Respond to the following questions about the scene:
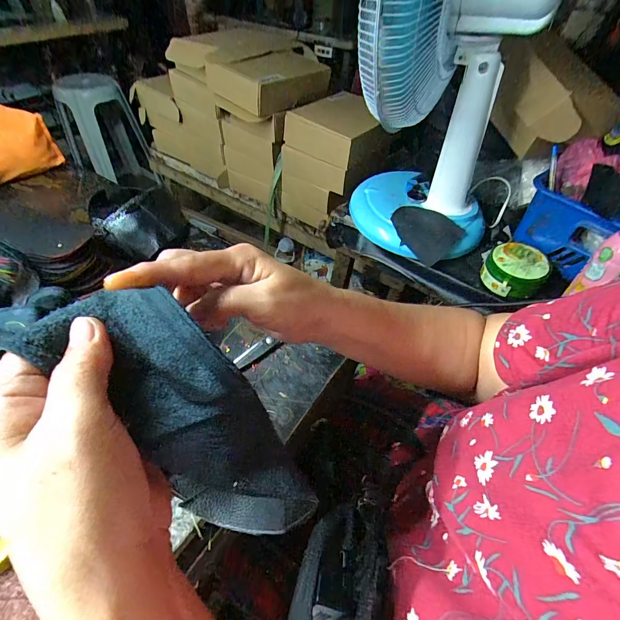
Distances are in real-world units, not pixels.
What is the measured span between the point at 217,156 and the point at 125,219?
75.3 centimetres

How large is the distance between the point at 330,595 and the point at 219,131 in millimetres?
1145

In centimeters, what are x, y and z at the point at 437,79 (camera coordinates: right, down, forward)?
(20.6, -37.2, 54.0)

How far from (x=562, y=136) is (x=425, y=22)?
15.43 inches

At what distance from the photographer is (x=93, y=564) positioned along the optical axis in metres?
0.12

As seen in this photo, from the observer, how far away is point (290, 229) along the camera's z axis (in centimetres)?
110.6

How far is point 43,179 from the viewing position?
2.201ft

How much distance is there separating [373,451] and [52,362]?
36.0cm

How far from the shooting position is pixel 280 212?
3.652 feet

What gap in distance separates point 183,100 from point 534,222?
3.487ft

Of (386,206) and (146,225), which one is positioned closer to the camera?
(146,225)

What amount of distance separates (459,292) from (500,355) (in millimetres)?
412

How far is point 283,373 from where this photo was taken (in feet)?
1.30

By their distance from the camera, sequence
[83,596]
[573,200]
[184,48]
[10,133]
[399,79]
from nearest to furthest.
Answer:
1. [83,596]
2. [399,79]
3. [573,200]
4. [10,133]
5. [184,48]

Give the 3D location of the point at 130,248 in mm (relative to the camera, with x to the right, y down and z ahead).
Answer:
(-267, -92, 499)

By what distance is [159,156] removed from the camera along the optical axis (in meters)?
1.40

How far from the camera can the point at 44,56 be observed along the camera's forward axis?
186.4 centimetres

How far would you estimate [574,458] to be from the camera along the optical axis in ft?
0.58

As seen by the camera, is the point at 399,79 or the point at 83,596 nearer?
the point at 83,596

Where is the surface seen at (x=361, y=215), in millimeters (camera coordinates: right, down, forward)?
(111, -205, 726)

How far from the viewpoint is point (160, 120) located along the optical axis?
4.044 ft

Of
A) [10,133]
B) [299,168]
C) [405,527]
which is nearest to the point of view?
[405,527]

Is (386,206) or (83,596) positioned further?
(386,206)
